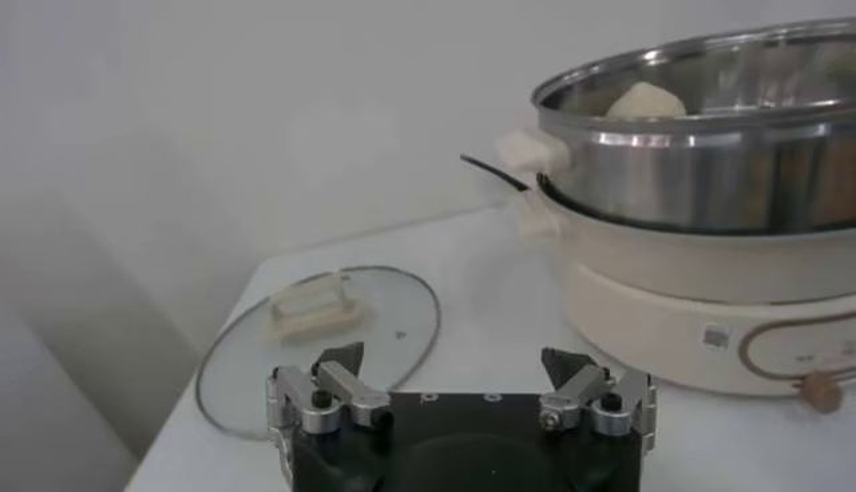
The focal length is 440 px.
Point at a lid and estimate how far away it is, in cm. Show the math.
Location: (379, 312)
Edge pixels: (195, 393), (437, 298)
Size in the image = √((437 − 195)² + (393 − 298)²) = 260 px
Physical size ≈ 27.8 cm
Depth = focal length × physical size / size in the image = 440 × 27.8 / 260 = 47.0 cm
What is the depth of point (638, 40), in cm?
60.5
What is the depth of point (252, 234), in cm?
71.0
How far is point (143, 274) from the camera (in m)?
0.730
